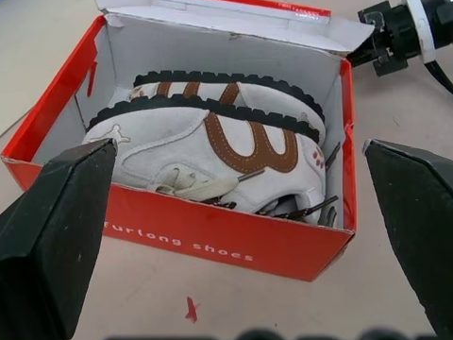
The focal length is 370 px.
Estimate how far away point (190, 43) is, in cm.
29.7
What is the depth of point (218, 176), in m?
0.22
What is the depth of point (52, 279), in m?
0.06
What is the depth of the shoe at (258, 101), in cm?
27.8
